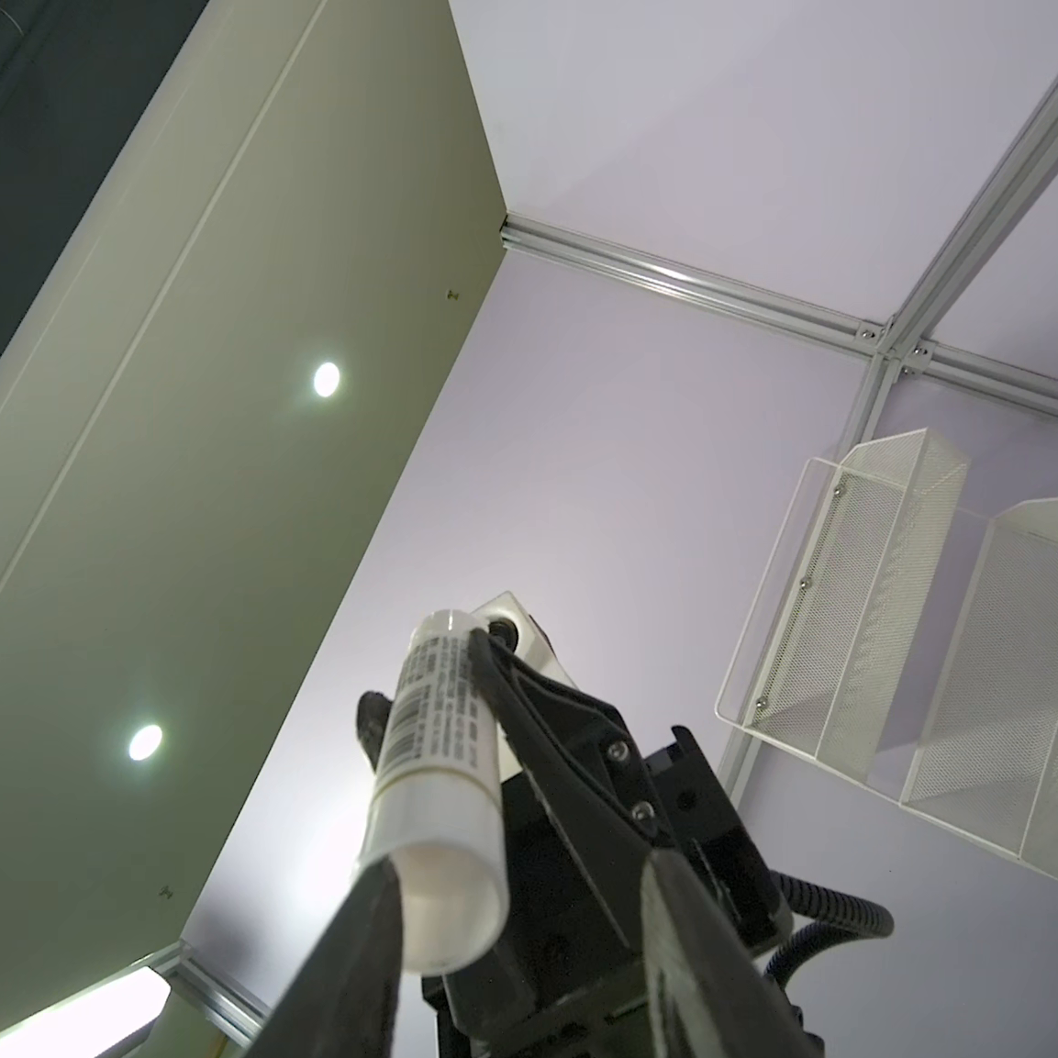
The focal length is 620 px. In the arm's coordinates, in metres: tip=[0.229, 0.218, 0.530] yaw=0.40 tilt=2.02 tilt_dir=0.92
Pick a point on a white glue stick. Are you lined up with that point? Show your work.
White glue stick: at (439, 796)
Going straight down, the gripper lands at: (520, 890)
Offset right in the image ≈ 0.004 m
Offset up in the image ≈ 0.000 m
Image right, in the arm's axes = (cos(yaw), sin(yaw)) = (cos(0.40), sin(0.40)) = (0.921, 0.389)
Image up, in the arm's axes = (-sin(yaw), cos(yaw)) = (-0.389, 0.921)
Move = offset right * image right + offset up * image up = 0.004 * (0.921, 0.389) + 0.000 * (-0.389, 0.921) = (0.004, 0.002) m
Goal = tip + move = (0.229, 0.218) + (0.004, 0.002) = (0.233, 0.220) m
Distance to move = sqrt(0.004^2 + 0.002^2) = 0.004 m
Lined up (within 0.02 m)? 0.004 < 0.02, so yes
